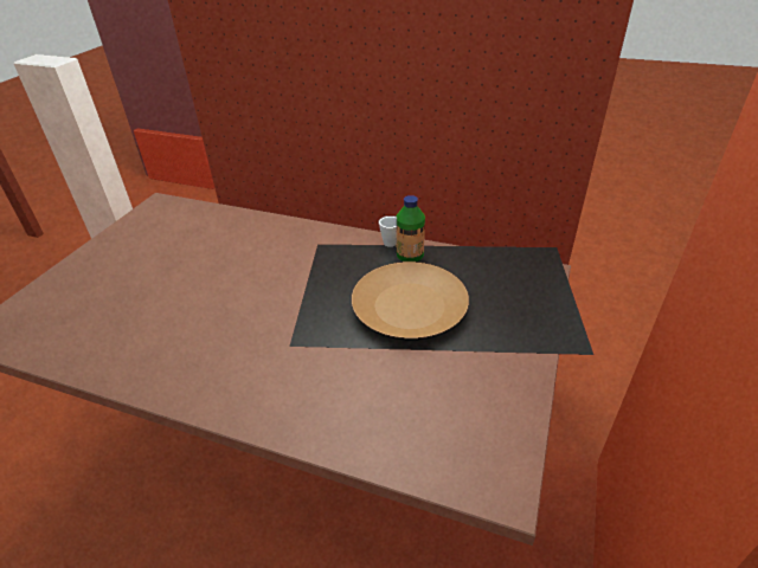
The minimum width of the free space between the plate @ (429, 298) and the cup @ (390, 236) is 9 cm.
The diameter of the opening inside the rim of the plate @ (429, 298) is 23 cm.
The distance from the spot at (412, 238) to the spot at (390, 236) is 8 cm.
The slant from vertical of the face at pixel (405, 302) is 90 degrees.
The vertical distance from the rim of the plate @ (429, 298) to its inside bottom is 2 cm.
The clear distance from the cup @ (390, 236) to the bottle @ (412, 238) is 1 cm.
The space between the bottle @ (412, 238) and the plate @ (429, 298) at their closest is 3 cm.
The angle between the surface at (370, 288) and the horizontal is 25 degrees.
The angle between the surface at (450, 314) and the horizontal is 24 degrees.
